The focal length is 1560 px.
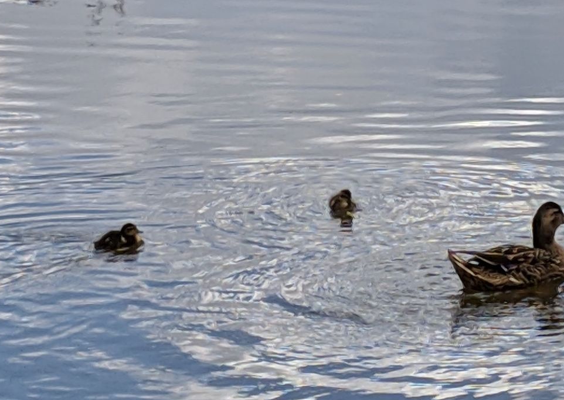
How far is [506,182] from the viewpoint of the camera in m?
12.5

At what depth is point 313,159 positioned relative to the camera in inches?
515

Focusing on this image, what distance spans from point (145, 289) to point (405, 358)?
2099 mm

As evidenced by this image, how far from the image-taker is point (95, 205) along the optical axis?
476 inches

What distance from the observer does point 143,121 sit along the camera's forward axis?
14.5 m

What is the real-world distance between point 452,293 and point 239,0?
421 inches

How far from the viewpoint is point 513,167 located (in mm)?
12779

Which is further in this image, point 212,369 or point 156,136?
point 156,136

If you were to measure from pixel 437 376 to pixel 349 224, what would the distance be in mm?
3080

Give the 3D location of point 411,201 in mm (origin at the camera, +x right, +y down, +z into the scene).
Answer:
(1000, 8, 12061)

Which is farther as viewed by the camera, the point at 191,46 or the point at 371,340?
the point at 191,46

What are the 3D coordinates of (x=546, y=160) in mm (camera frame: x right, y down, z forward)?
(2210, -336, 12966)

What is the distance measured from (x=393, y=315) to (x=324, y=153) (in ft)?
12.6

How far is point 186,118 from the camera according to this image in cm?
1452

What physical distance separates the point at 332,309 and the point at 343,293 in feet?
1.13

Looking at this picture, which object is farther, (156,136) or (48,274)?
(156,136)

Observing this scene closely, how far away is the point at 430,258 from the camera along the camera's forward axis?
35.4 ft

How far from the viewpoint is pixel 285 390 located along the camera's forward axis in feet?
26.8

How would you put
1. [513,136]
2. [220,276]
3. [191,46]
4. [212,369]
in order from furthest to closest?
[191,46] → [513,136] → [220,276] → [212,369]

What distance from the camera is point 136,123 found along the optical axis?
14.5 meters

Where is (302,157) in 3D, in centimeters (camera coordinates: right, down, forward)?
(18, -36, 1317)

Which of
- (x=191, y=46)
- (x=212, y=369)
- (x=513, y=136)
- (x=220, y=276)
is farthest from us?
(x=191, y=46)

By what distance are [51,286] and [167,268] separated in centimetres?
78
